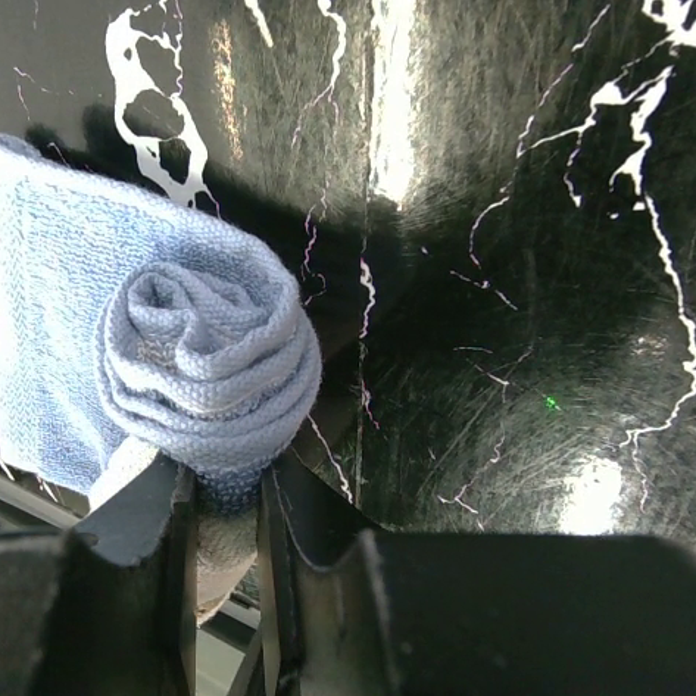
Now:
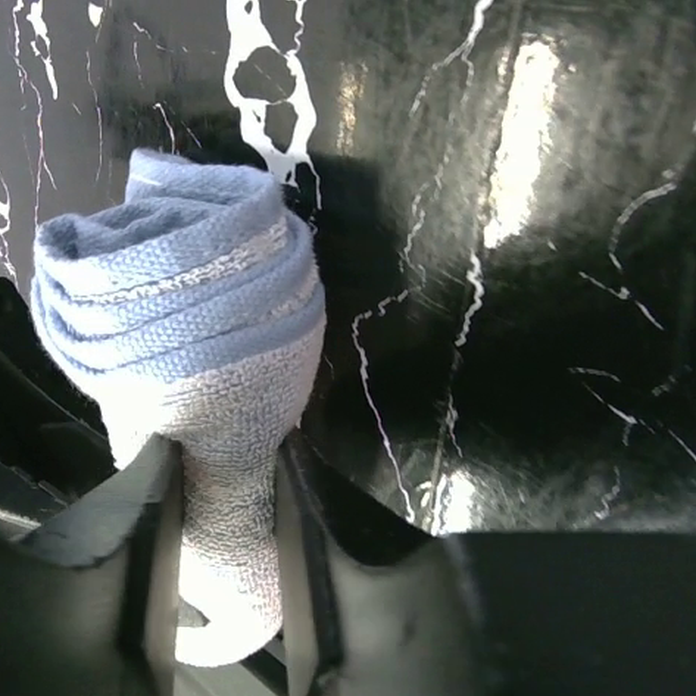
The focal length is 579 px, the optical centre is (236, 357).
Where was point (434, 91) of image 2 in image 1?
[308, 127]
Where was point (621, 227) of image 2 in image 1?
[475, 233]
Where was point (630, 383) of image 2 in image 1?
[500, 354]
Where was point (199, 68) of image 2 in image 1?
[88, 109]
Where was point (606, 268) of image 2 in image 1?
[469, 266]
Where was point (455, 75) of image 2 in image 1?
[324, 114]
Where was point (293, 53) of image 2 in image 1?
[177, 96]
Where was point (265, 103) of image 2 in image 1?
[157, 140]
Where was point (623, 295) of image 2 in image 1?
[485, 286]
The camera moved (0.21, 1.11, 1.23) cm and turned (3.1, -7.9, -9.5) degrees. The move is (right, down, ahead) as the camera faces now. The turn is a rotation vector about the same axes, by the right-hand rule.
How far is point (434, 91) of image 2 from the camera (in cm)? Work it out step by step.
Same point in image 1: (308, 127)
Lens distortion: small
With the camera's turn undone = (308, 127) rotated by (-3.1, 7.9, 9.5) degrees = (424, 178)
Disparity in y = 178 − 91 = 87 px
Pixels from centre = 178 − 357 = -179 px
Depth = (focal length × move down − pixels from centre × move ahead) ÷ disparity = (579 × 1.11 − (-179) × 1.23) ÷ 87 = (642.69 − (-220.17)) ÷ 87 = 862.86 ÷ 87 = 9.9 cm
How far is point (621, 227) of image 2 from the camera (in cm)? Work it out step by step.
Same point in image 1: (475, 233)
Lens distortion: small
With the camera's turn undone = (475, 233) rotated by (-3.1, 7.9, 9.5) degrees = (588, 308)
Disparity in y = 308 − 227 = 81 px
Pixels from centre = 308 − 357 = -49 px
Depth = (focal length × move down − pixels from centre × move ahead) ÷ disparity = (579 × 1.11 − (-49) × 1.23) ÷ 81 = (642.69 − (-60.27)) ÷ 81 = 702.96 ÷ 81 = 8.7 cm
